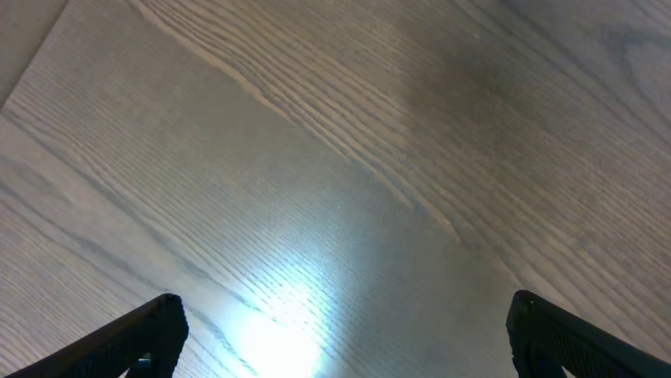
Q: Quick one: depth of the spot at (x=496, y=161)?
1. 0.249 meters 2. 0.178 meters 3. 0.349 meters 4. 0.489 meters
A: 3. 0.349 meters
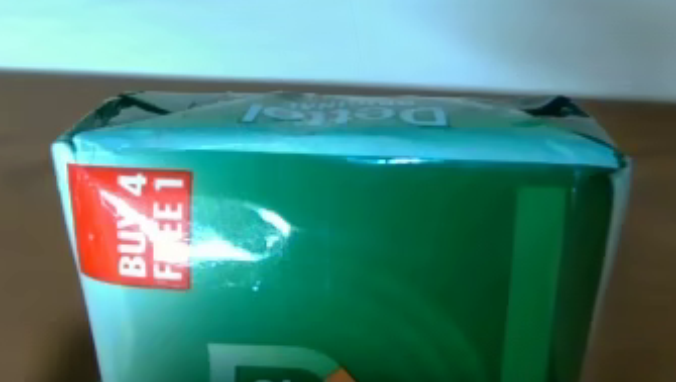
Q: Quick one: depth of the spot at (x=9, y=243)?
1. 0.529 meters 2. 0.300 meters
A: 1. 0.529 meters
